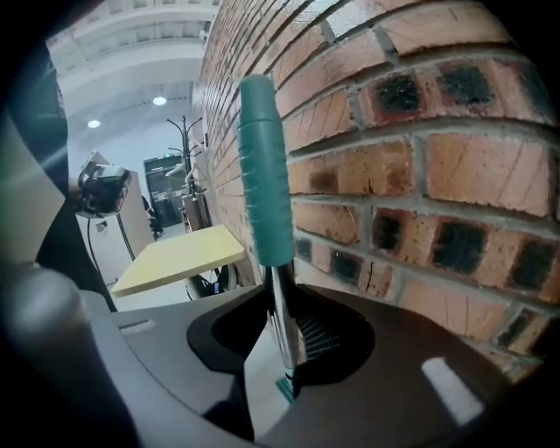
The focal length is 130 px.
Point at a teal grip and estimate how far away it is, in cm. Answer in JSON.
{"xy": [259, 131], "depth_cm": 6.5}
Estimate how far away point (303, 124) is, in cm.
15.0
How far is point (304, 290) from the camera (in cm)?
9.3
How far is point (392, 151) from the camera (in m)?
0.08
